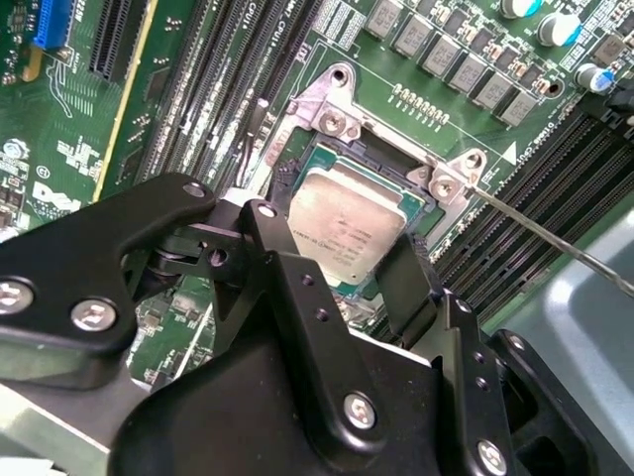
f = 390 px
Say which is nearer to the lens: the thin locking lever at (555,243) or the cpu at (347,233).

The thin locking lever

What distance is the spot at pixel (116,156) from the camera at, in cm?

About 12 cm

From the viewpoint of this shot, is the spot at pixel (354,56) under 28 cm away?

Yes

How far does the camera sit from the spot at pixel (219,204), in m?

About 0.12 m

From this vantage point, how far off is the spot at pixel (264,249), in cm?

About 10 cm

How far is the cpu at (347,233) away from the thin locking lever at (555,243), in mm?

About 70 mm

